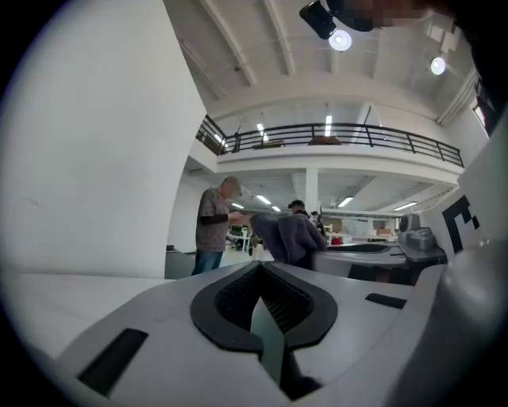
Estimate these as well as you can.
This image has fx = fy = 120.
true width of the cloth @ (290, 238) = 5.3 cm.
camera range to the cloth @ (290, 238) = 11.2 cm.
